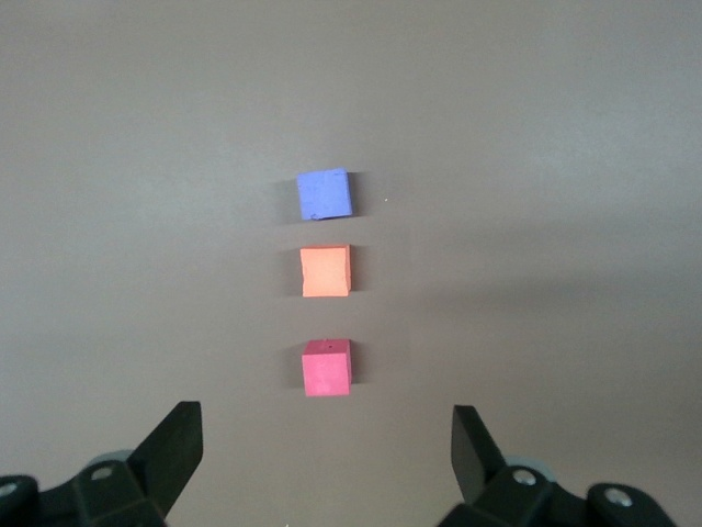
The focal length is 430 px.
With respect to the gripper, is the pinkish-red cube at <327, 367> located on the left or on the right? left
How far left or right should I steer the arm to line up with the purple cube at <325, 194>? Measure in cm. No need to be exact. 3 cm left
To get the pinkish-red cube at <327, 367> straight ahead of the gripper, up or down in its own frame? down
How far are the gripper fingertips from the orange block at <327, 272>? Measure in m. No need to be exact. roughly 0.39 m
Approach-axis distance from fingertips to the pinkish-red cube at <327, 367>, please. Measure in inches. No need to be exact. roughly 16 in
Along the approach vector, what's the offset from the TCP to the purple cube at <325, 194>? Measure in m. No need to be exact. roughly 0.38 m
